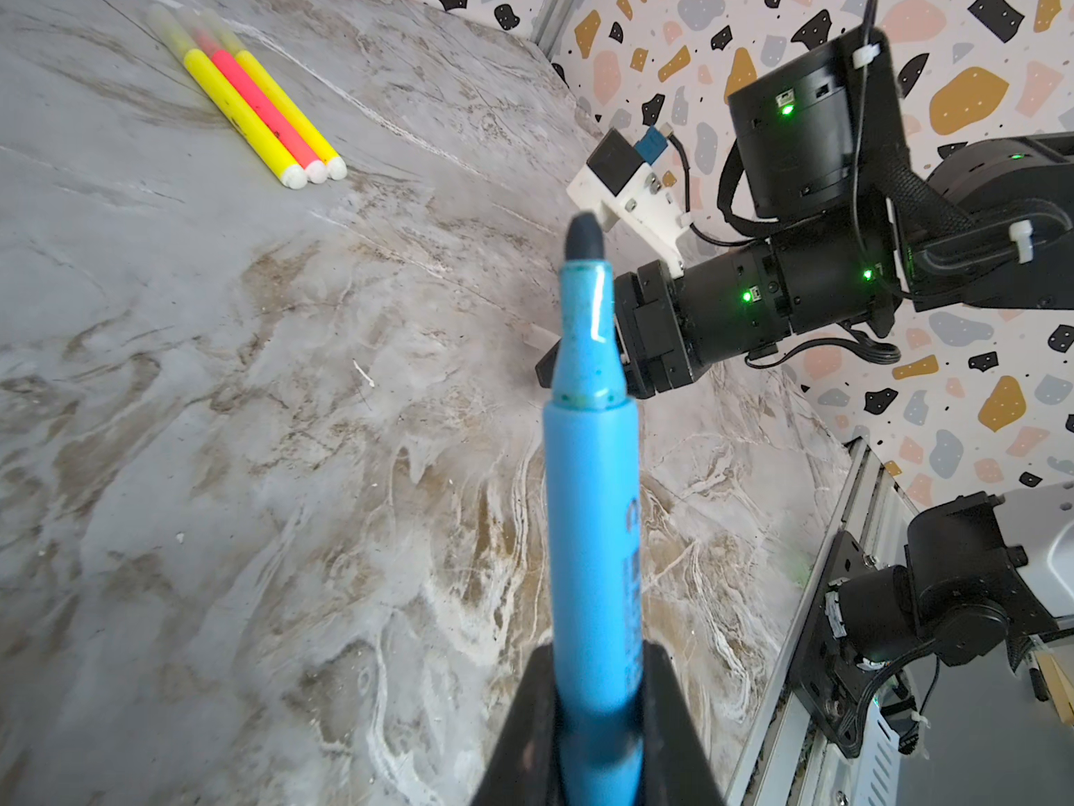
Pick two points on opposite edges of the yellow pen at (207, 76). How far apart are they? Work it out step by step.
Physical size ≈ 14.1 cm
Edge pixels: (150, 9), (302, 187)
Apparent size = √((302 − 150)² + (187 − 9)²) = 234 px
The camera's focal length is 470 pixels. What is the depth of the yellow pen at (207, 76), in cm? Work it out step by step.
Distance = focal length × physical size ÷ apparent size = 470 × 14.1 ÷ 234 = 28.3 cm
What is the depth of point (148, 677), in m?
0.166
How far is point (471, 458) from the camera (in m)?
0.285
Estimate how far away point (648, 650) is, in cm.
7.2
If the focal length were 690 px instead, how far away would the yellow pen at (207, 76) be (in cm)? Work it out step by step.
Distance = focal length × physical size ÷ apparent size = 690 × 14.1 ÷ 234 = 41.6 cm
